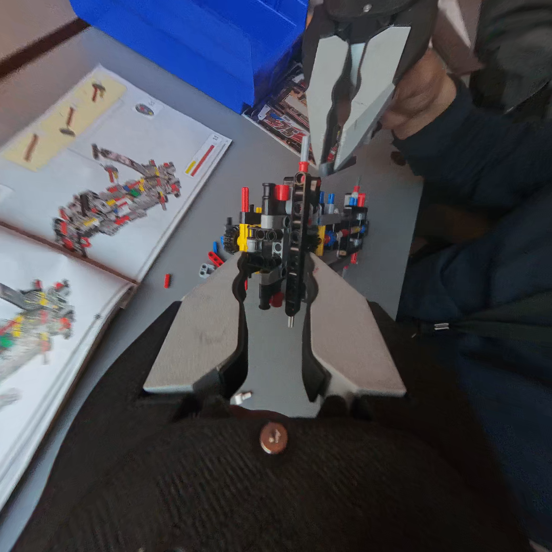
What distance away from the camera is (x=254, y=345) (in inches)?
10.48

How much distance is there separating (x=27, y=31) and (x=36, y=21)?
23 millimetres

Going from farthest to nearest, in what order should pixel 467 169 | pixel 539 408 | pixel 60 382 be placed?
pixel 467 169
pixel 539 408
pixel 60 382

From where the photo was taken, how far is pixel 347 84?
0.604 feet

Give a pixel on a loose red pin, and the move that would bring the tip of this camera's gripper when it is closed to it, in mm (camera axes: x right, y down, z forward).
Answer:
[168, 281], offset (-120, 21, 105)

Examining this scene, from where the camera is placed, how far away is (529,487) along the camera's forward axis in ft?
0.693

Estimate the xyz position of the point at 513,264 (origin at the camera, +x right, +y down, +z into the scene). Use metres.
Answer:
(0.275, -0.013, 0.268)

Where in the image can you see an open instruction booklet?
(119, 179)

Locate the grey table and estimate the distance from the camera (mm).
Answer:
[185,227], 285 mm

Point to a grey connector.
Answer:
[206,268]

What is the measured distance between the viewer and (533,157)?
0.296 metres

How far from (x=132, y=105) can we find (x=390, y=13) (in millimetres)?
313

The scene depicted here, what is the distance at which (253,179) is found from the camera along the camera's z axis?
0.334m

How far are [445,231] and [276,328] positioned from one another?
1.308ft

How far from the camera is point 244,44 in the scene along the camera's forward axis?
271 mm

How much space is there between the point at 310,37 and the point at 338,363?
24.1 cm

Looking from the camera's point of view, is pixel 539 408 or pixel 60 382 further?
pixel 539 408

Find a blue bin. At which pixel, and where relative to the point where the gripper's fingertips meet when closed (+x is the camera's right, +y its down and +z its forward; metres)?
(194,38), offset (-0.102, -0.282, 0.138)

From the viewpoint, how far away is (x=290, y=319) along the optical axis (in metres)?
0.173

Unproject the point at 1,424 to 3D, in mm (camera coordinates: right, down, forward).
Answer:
(-215, 116, 182)

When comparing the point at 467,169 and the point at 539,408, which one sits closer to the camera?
the point at 539,408

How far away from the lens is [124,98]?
0.310 m
